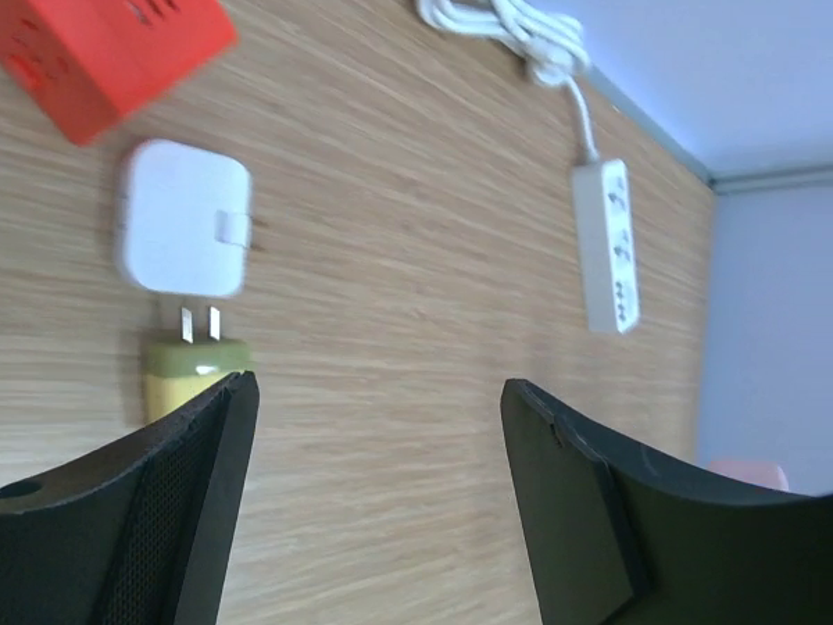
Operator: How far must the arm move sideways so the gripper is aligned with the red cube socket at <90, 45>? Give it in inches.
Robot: Roughly 4 in left.
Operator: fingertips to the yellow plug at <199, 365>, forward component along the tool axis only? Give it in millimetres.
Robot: That'd be 54 mm.
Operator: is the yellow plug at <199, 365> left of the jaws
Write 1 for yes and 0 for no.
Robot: 1
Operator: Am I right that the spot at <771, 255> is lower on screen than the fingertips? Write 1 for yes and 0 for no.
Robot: 0.
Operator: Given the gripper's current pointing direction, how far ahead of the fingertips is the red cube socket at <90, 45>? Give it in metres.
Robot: Estimated 0.10 m.
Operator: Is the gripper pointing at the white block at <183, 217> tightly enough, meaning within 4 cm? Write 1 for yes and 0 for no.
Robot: 0
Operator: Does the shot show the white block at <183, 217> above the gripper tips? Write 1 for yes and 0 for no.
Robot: 1.
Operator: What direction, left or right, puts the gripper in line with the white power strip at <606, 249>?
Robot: From what I can see, right.
